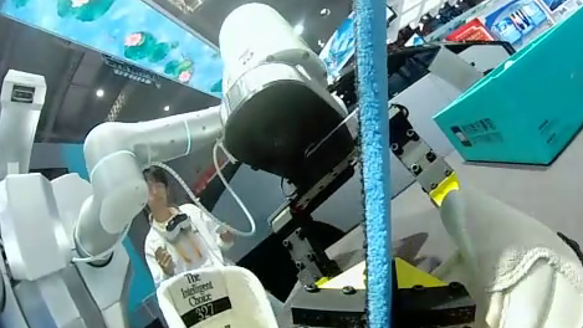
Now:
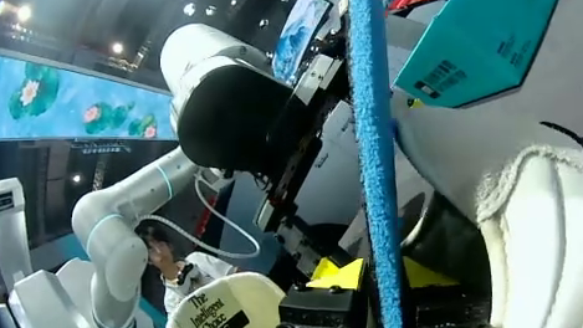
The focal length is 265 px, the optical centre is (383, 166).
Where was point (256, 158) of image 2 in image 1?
[290, 166]
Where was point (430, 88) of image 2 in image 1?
[464, 136]
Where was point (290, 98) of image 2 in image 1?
[338, 126]
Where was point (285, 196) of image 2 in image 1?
[304, 208]
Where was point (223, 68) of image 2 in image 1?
[287, 82]
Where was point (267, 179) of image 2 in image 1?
[294, 188]
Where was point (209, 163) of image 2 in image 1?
[248, 160]
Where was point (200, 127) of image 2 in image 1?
[250, 128]
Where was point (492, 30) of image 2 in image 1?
[540, 106]
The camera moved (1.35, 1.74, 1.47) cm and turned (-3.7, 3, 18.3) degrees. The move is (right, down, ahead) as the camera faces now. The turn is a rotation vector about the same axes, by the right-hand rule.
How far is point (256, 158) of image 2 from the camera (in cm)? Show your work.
Same point in image 1: (290, 166)
Lens distortion: too large to triangulate
Estimated depth ~ 16.9 cm
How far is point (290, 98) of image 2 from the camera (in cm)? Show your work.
Same point in image 1: (338, 126)
Lens distortion: too large to triangulate
Estimated depth ~ 16.4 cm
